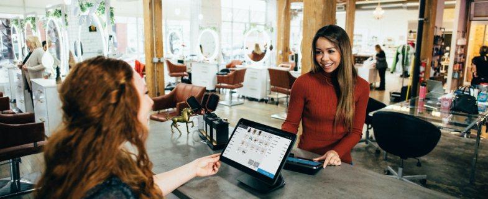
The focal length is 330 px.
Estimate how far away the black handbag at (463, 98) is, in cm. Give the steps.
Endpoints: (468, 86), (468, 114)
Physical size: about 29.6 cm
Size in the image = 114 - 86 = 28 px
Distance from the camera = focal length * physical size / size in the image = 330 * 29.6 / 28 = 348.9 cm
